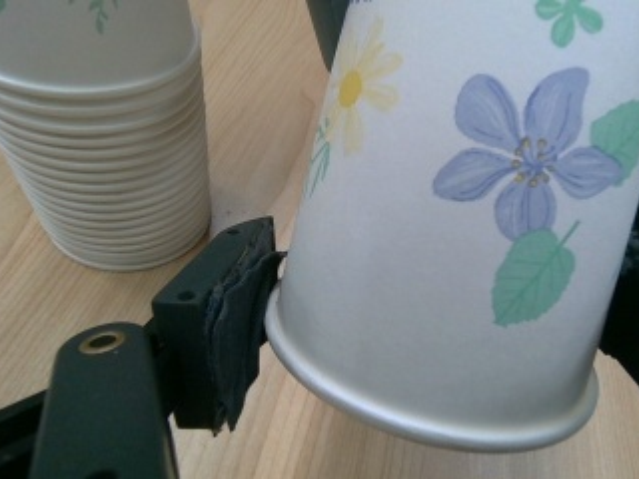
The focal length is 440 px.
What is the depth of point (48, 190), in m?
0.158
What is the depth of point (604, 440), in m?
0.207
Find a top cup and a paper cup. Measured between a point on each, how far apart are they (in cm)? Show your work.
Top cup: at (92, 48), depth: about 12.0 cm
Paper cup: at (496, 100), depth: about 6.0 cm
Difference across the image: about 10.3 cm
Depth difference = 12.0 - 6.0 = 6.0 cm
Distance = sqrt(difference across the image^2 + depth difference^2) = sqrt(10.3^2 + 6.0^2) = 11.9 cm
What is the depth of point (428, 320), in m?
0.067
